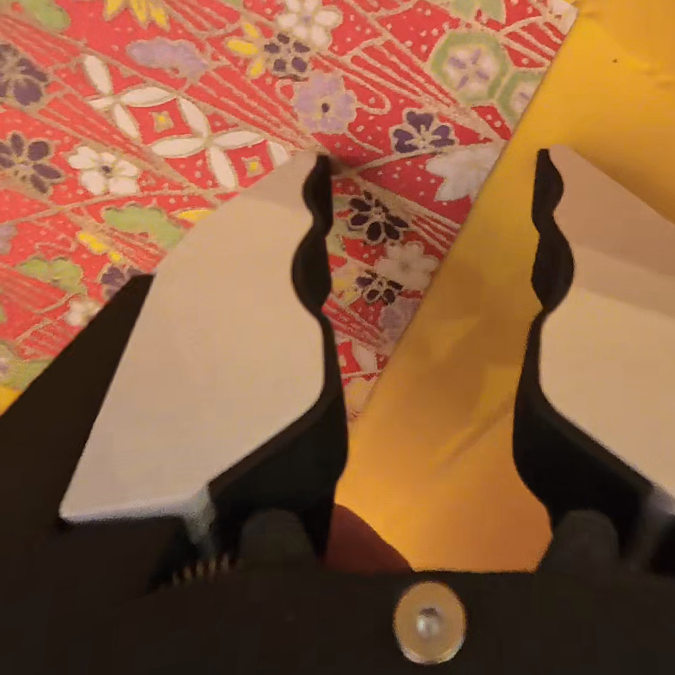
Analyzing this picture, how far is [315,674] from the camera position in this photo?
54 mm

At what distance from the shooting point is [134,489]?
2.83 inches

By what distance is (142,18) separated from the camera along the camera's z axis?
0.133m

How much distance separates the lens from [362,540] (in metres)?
0.172

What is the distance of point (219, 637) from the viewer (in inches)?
2.23

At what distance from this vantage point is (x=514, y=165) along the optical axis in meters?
0.136

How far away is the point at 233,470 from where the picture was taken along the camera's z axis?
7.1 cm
